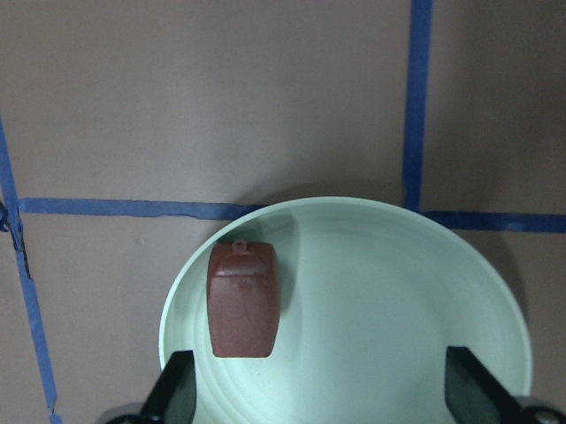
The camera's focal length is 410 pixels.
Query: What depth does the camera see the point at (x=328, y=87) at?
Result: Approximately 20.8cm
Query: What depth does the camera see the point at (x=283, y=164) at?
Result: Approximately 22.2cm
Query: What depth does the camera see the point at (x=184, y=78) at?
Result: Approximately 21.6cm
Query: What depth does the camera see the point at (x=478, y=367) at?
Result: Approximately 12.9cm
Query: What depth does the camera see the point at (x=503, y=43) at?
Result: Approximately 19.2cm
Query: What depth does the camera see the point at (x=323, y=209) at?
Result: Approximately 20.6cm
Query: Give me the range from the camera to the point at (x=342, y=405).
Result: Approximately 25.2cm
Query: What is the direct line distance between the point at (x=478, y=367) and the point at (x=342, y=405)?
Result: Approximately 14.4cm
